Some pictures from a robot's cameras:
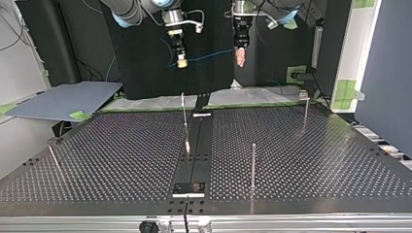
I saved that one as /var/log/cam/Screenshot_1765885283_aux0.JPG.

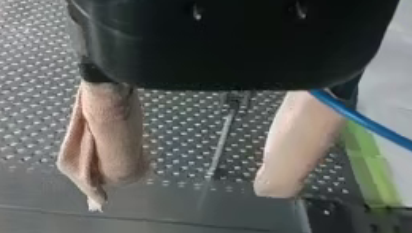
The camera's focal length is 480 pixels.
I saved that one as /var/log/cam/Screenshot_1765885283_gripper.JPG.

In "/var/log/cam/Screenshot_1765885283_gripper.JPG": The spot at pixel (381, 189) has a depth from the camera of 0.640 m.
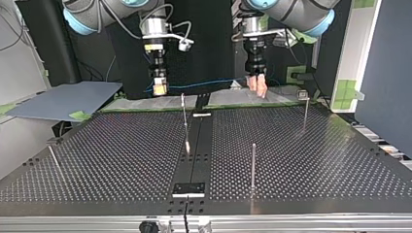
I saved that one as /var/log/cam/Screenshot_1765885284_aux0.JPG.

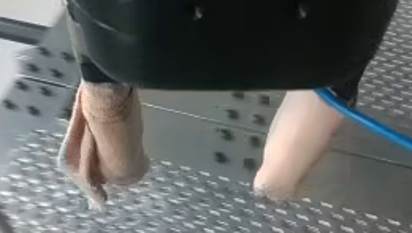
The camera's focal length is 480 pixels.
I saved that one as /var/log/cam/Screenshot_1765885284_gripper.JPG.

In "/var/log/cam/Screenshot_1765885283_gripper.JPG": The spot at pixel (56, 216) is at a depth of 0.512 m.
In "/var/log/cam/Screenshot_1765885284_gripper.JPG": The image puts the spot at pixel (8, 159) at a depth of 0.481 m.
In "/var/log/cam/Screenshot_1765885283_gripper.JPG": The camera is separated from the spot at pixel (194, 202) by 0.565 m.
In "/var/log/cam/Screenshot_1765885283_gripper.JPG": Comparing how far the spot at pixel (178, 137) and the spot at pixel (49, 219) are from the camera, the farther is the spot at pixel (178, 137).
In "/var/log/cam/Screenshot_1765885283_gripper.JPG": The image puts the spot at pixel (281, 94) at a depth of 0.747 m.
